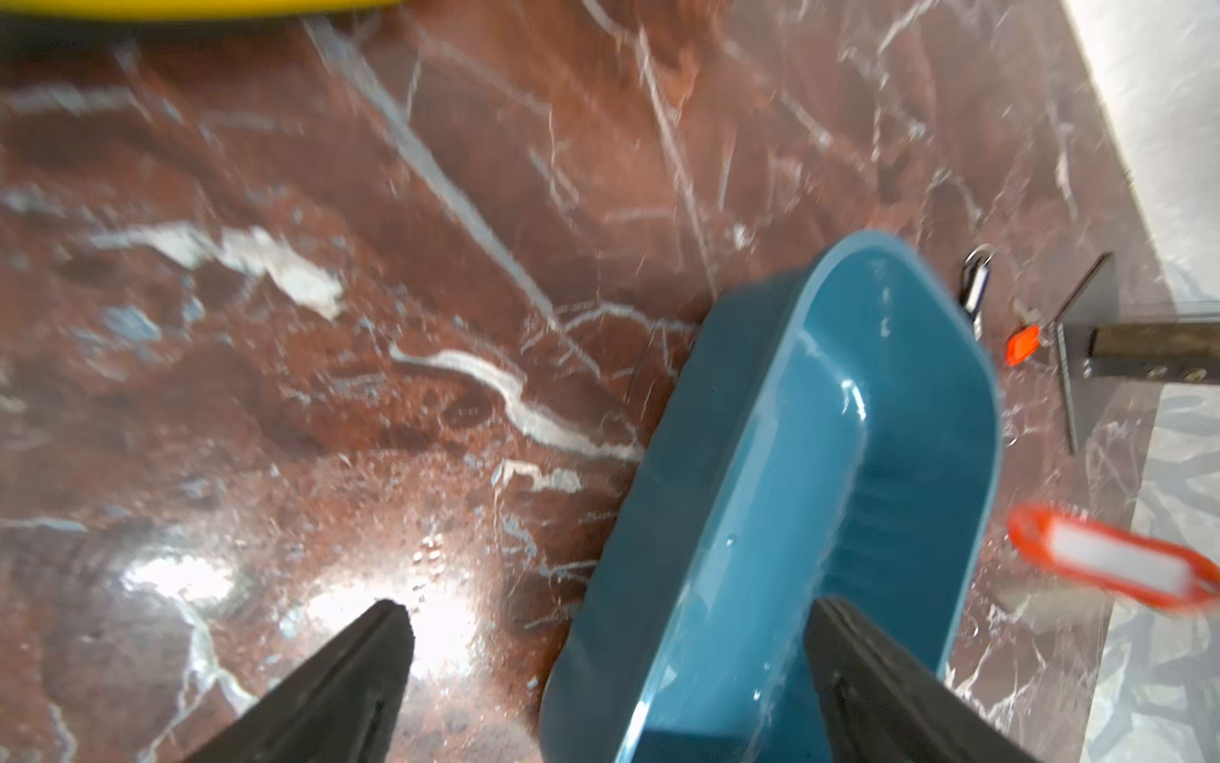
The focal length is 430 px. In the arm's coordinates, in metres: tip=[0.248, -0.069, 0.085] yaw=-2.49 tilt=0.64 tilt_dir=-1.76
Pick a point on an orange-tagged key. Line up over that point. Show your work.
Orange-tagged key: at (1023, 343)
Spot straight below the gripper: (509, 511)
Error right in the picture ≈ 0.431 m
Error up in the picture ≈ 0.062 m
Picture right, in the arm's axes = (cos(yaw), sin(yaw)) = (cos(-2.49), sin(-2.49)) = (-0.795, -0.606)
Picture up, in the arm's axes = (-sin(yaw), cos(yaw)) = (0.606, -0.795)
Move = error right × picture right + error up × picture up = 0.431 × (-0.795, -0.606) + 0.062 × (0.606, -0.795) = (-0.305, -0.310) m
Target = tip + move = (0.248, -0.069) + (-0.305, -0.310) = (-0.057, -0.379) m
Length of the move = √((-0.305)² + (-0.310)²) = 0.435 m
Lined up before moving (within 0.02 m)? 0.435 ≥ 0.02, so no
